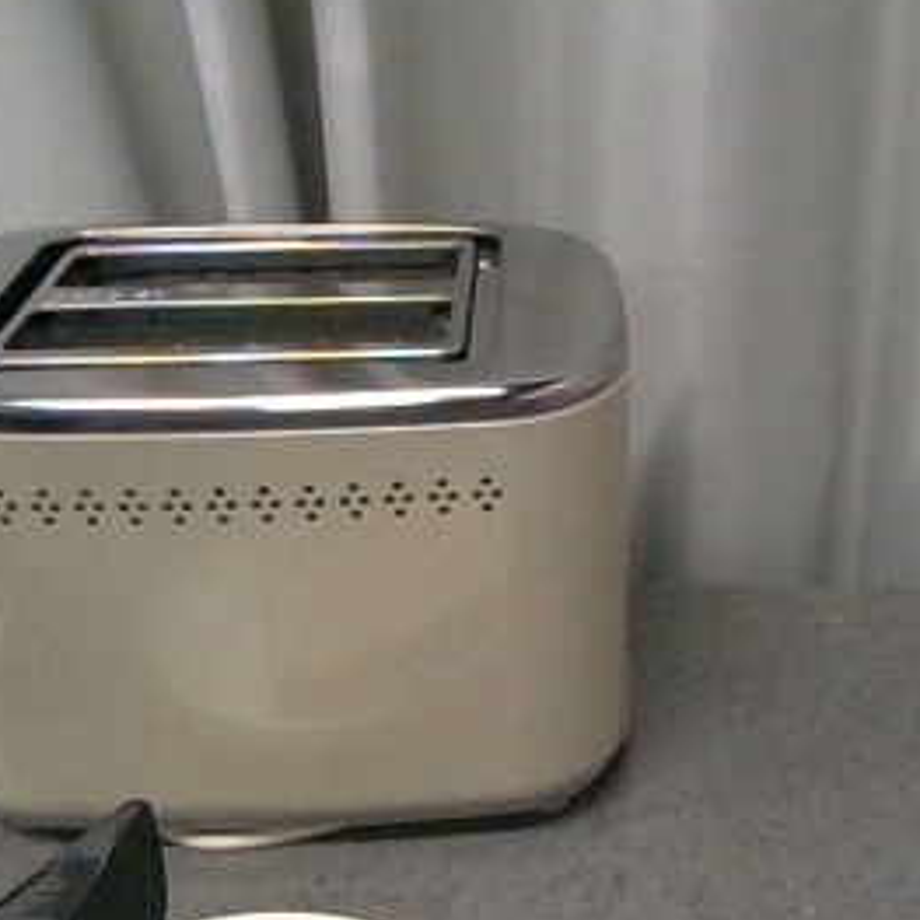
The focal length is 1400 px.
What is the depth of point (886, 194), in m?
0.611
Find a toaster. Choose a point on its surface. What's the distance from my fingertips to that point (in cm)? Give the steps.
Where the fingertips would meet: pixel (703, 840), depth ≈ 10.0 cm
Toaster: pixel (253, 508), depth ≈ 42.0 cm
Forward = object depth - fingertip depth = 42.0 - 10.0 = 32.0 cm
Right of the fingertips ≈ -11.0 cm
Down from the fingertips ≈ -2.8 cm
Total distance = √(forward² + right² + down²) = √(32.0² + (-11.0)² + (-2.8)²) = 34.0 cm
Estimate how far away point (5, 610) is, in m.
0.439
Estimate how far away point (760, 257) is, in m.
0.596
